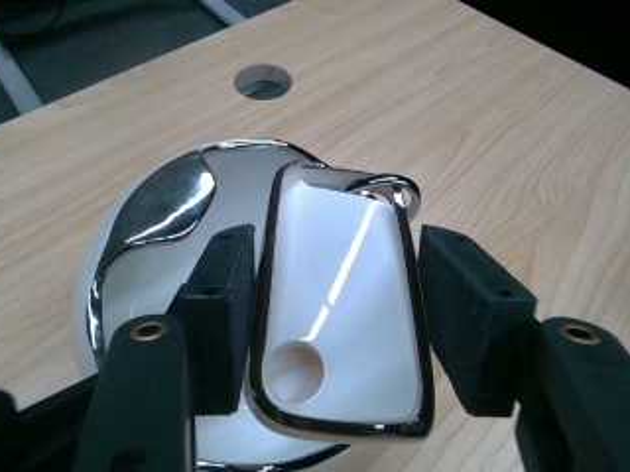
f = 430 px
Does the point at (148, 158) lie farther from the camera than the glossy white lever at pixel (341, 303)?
Yes
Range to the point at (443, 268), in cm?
9.0
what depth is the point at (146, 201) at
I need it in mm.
139
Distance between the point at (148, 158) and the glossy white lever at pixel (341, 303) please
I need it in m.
0.255
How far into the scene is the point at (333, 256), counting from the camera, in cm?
10.6
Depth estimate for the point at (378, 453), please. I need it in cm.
21.2
